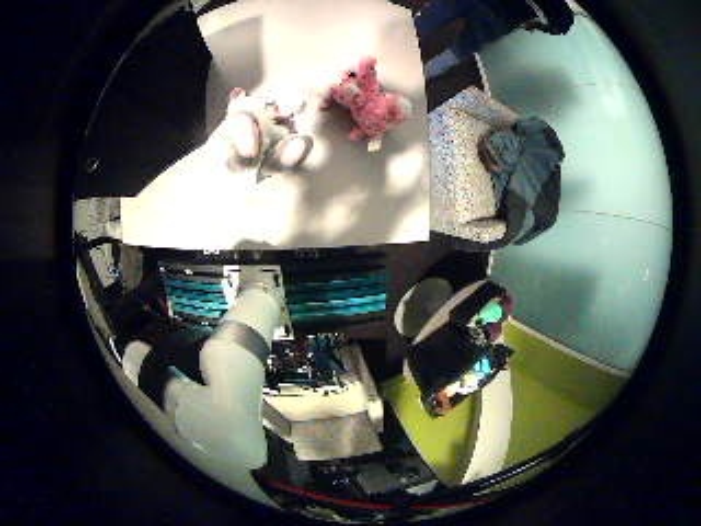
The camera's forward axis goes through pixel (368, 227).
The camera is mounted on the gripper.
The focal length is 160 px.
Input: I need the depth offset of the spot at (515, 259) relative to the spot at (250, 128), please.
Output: 115.7 cm
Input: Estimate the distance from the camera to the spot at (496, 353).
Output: 56.6 cm
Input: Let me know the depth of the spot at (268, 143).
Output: 20.5 cm
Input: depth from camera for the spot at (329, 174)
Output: 27.8 cm
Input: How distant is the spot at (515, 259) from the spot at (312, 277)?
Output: 187.6 cm
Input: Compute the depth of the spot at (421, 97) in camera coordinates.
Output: 32.0 cm
